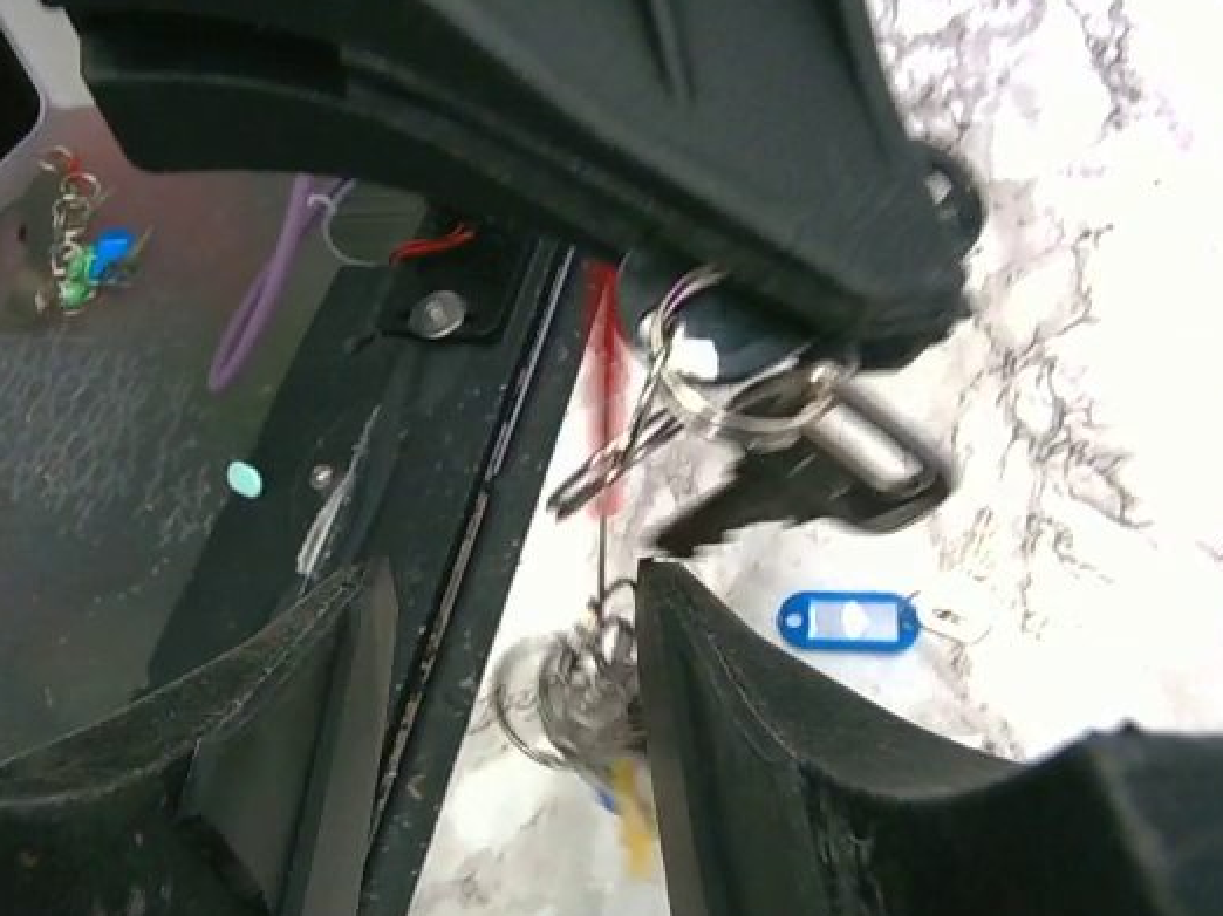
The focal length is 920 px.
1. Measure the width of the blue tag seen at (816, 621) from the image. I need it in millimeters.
21
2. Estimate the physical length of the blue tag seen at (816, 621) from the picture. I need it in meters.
0.049
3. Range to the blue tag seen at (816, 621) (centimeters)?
33.3
